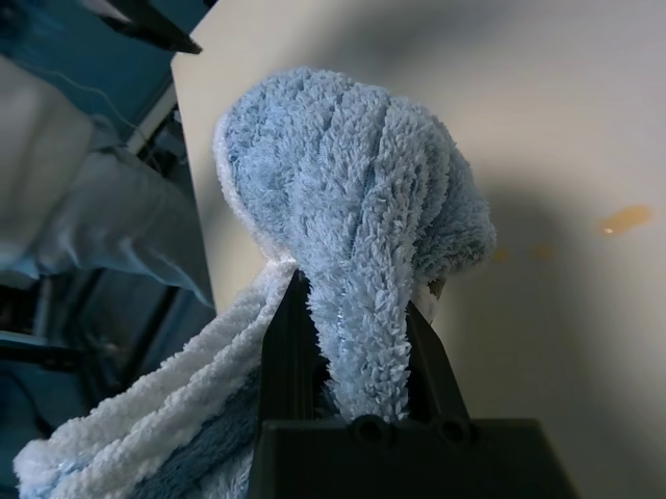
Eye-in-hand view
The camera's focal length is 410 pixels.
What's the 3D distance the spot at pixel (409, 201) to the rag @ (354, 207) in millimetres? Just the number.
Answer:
16
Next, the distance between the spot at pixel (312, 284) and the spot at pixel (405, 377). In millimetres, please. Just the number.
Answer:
33
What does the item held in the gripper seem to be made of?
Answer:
It seems to be made of soft, fluffy terry-like fabric.
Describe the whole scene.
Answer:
A black gripper holds a fluffy blue-grey cloth with white edging above a pale, cream-coloured surface. A few small orange-brown drops of liquid lie on the surface to the right. On the left, past the surface's edge, there is blurry pale grey fabric and a dark bluish background.
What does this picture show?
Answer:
It shows a black gripper holding a bunched-up, blue-grey fluffy cloth over a pale surface with a few orange-brown drops on it.
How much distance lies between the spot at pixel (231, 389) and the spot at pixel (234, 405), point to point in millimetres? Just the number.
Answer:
5
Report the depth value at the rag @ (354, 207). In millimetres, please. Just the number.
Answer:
108
